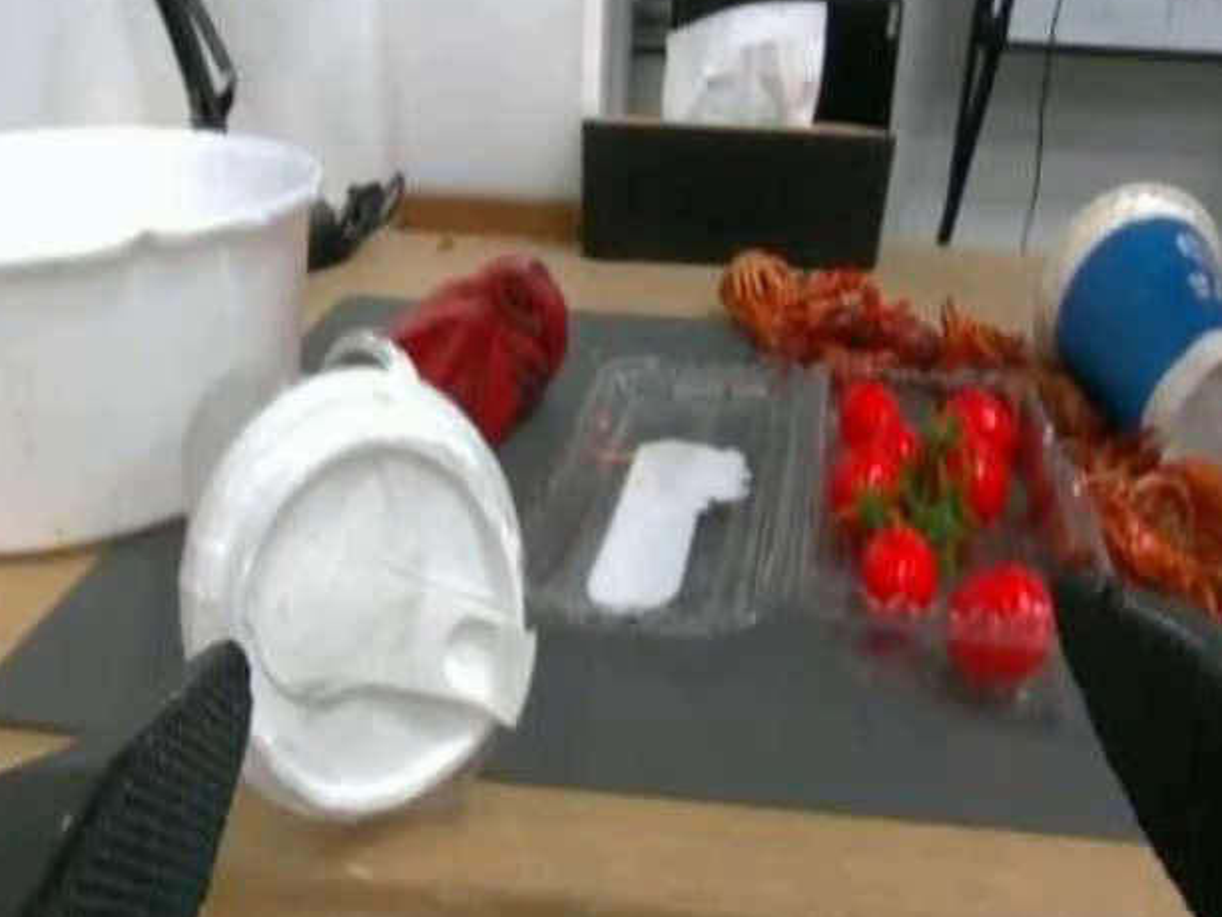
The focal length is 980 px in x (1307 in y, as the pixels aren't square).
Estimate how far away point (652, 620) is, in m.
0.328
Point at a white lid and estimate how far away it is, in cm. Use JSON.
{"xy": [355, 616], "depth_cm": 23.5}
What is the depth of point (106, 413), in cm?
35.4
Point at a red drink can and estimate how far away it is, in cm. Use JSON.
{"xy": [485, 341], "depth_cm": 43.4}
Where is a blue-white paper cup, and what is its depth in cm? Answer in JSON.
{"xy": [1163, 329], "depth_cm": 42.2}
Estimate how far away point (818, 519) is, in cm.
34.6
